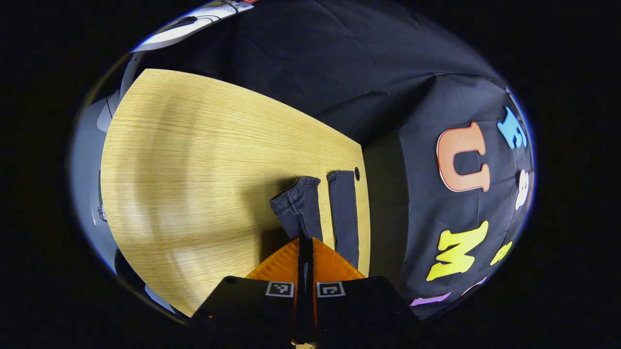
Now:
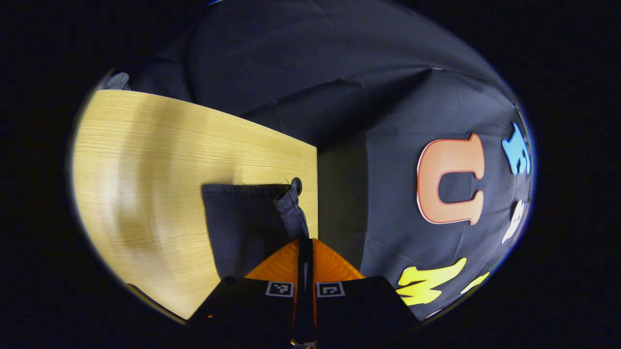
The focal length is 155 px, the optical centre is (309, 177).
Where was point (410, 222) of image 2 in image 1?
[439, 192]
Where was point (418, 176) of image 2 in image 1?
[438, 158]
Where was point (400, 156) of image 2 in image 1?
[424, 145]
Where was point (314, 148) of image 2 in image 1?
[359, 145]
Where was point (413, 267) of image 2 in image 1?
[447, 231]
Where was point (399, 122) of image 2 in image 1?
[418, 120]
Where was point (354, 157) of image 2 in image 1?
[392, 149]
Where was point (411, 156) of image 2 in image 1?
[431, 144]
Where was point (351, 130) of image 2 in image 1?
[386, 129]
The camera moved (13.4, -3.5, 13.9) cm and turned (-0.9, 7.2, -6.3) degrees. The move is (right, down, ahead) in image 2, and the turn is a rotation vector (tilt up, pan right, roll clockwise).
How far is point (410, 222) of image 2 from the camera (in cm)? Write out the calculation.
Match in image 1: (439, 192)
Lens distortion: too large to triangulate
Estimated depth ≈ 34.7 cm
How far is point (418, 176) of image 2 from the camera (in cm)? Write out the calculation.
Match in image 1: (438, 158)
Lens distortion: too large to triangulate
Estimated depth ≈ 34.4 cm
